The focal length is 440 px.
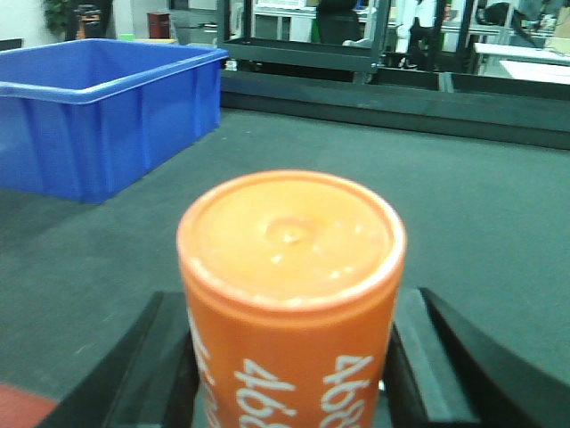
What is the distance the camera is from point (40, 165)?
0.65 meters

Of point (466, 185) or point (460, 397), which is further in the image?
point (466, 185)

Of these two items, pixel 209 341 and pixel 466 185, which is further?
pixel 466 185

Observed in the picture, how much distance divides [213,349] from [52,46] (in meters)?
0.92

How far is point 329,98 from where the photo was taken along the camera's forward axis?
1088 millimetres

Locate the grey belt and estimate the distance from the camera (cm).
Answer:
(462, 205), 71.8 cm

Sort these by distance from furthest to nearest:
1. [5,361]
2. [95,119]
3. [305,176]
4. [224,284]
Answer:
[95,119] → [5,361] → [305,176] → [224,284]

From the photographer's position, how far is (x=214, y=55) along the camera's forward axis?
0.91 metres

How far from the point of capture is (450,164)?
0.87 m

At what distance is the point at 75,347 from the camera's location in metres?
0.41

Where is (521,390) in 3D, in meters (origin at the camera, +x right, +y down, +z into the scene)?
(0.036, 0.029, 0.068)

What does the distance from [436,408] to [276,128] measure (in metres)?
0.98

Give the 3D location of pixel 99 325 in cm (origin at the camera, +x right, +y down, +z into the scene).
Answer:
(-18.5, 12.4, 44.1)

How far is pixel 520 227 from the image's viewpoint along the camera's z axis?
0.66m

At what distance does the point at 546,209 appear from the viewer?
0.71 meters

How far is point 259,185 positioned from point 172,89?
0.75 meters

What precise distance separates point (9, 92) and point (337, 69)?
1.40 m

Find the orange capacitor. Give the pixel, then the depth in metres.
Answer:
[289,267], 0.076 metres

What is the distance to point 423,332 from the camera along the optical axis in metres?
0.09
